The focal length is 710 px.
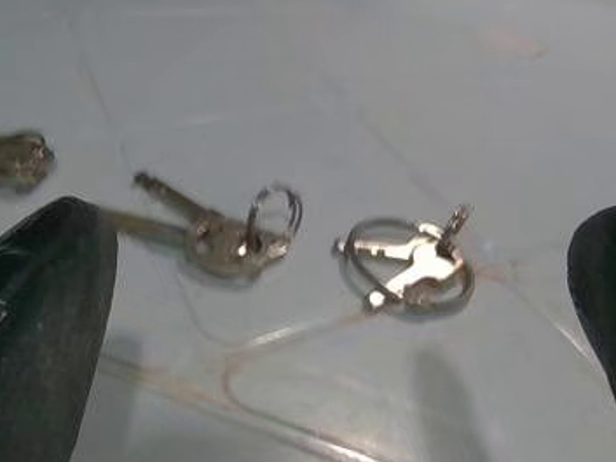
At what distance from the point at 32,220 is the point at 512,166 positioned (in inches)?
9.60

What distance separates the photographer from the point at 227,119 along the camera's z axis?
28.0 centimetres

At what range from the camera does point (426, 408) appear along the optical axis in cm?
17.8

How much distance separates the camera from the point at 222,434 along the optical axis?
0.158 meters

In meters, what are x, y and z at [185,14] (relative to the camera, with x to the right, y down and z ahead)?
(-0.065, -0.115, 0.373)

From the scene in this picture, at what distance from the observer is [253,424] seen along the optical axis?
0.163 meters

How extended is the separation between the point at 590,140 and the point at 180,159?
20.6cm

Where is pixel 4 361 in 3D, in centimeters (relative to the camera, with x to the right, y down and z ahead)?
(-2.8, 1.2, 6.6)

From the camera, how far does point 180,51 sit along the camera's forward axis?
329mm

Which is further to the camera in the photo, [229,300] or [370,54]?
[370,54]

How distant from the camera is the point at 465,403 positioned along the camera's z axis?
0.182 m

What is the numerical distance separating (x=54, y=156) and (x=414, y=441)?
0.145 m

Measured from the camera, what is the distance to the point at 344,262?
21.8 centimetres

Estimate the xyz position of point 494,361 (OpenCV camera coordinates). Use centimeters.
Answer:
(5.1, 3.6, 19.7)

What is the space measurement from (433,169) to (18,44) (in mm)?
184

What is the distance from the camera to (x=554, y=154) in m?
0.320

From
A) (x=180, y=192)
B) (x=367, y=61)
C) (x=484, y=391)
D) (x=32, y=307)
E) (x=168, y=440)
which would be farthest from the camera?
(x=367, y=61)

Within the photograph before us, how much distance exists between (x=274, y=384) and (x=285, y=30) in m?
0.255

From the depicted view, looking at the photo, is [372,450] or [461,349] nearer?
[372,450]

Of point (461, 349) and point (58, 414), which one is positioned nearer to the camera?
point (58, 414)

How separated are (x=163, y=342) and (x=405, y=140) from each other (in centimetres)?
15.9

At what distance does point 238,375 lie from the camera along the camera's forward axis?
6.84 inches

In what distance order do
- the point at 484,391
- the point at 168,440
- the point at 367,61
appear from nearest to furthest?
the point at 168,440 < the point at 484,391 < the point at 367,61
